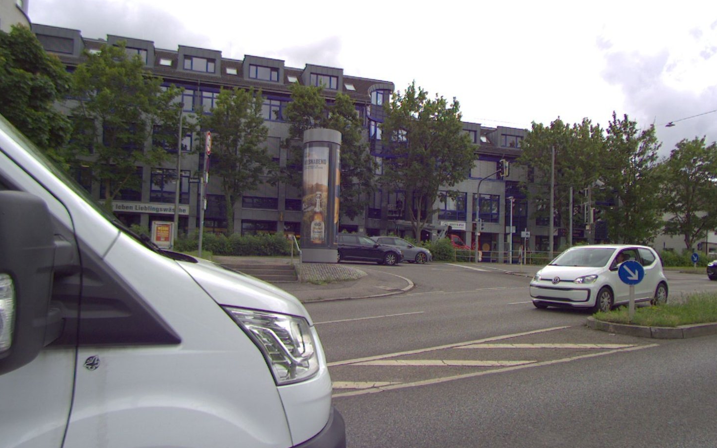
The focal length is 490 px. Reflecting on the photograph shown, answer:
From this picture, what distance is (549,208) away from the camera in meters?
46.2

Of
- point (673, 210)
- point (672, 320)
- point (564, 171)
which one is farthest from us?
point (673, 210)

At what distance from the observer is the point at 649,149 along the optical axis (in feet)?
160

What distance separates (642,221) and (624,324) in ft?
161

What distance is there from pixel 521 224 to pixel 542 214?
99.6 inches

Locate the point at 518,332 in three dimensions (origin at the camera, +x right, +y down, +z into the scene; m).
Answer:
(2.46, 1.62, 7.64)

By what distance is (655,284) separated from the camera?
1187cm

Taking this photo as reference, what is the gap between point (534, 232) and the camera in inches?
2149

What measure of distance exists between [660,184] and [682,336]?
52.5m

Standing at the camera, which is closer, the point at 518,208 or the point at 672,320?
the point at 672,320

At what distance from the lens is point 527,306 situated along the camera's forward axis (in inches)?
437

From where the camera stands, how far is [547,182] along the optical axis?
2051 inches

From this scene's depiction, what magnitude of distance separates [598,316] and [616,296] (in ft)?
9.15

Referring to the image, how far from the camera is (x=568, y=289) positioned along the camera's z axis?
36.8ft

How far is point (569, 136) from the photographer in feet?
155

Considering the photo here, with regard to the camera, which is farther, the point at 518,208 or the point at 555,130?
the point at 518,208

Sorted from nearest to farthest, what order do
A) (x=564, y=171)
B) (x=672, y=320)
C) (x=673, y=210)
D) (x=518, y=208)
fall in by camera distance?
(x=672, y=320) → (x=564, y=171) → (x=518, y=208) → (x=673, y=210)

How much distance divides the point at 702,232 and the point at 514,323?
63.7 m

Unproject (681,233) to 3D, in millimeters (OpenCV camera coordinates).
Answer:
(33699, 980, 52702)

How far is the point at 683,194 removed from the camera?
53.3 meters

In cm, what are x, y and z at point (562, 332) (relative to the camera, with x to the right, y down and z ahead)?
(316, 162, 770)

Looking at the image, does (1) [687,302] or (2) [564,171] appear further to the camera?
(2) [564,171]

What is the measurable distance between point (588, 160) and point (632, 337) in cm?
4292
